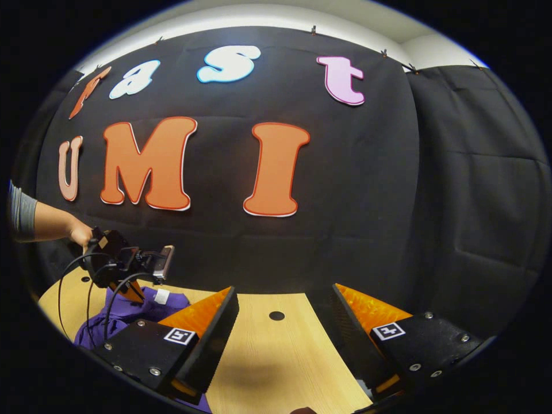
I'd like the distance from the camera to the spot at pixel <195, 226>. [cm]
51.5

what is distance of the spot at pixel <259, 336> to the camera
[cm]
42.0

Check if the spot at pixel <176, 263> is closer to camera than the spot at pixel <328, 88>. Write 1 for yes and 0 for no.
0

